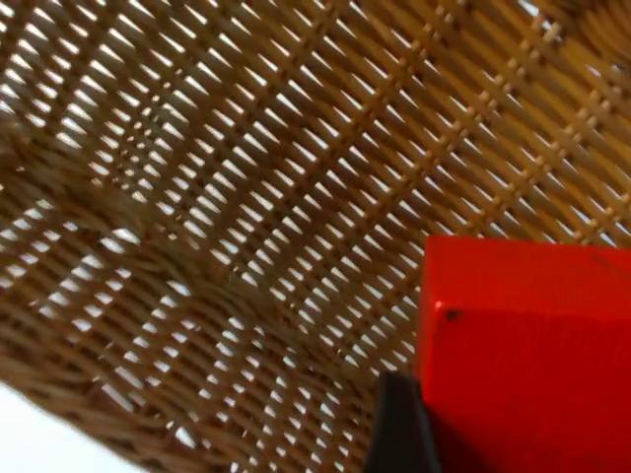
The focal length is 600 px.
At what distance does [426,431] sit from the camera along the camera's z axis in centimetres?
9.4

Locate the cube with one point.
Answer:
(523,345)

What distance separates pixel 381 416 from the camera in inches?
3.88

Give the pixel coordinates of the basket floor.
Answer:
[246, 148]

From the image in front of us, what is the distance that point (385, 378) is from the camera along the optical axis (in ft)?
0.369

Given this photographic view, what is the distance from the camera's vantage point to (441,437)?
0.354 ft
